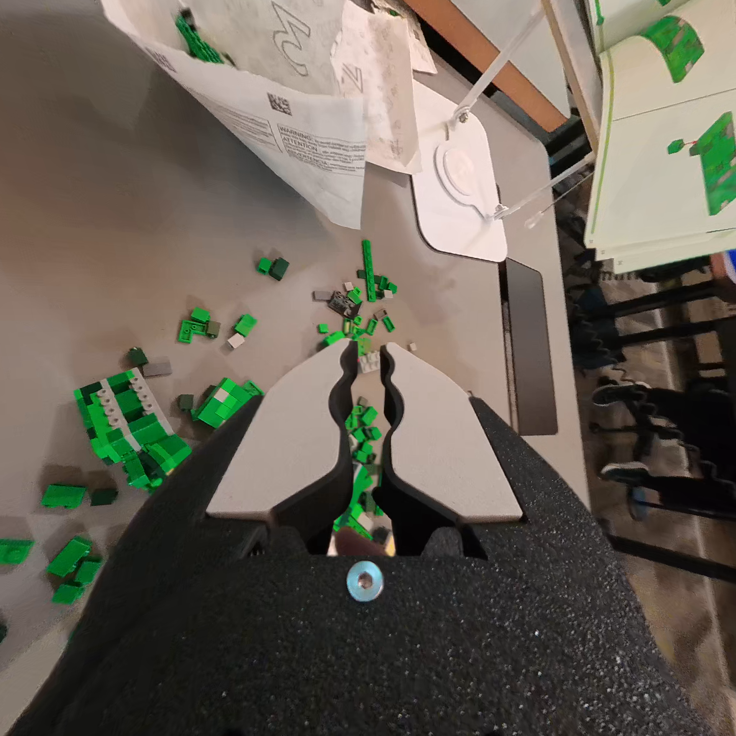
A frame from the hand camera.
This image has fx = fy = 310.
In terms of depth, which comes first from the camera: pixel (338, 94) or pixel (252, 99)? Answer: Pixel (252, 99)
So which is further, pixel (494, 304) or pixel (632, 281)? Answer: Pixel (632, 281)
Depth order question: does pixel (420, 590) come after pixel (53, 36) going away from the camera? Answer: No
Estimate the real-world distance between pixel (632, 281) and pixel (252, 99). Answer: 3247 mm
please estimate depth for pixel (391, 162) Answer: 345 mm
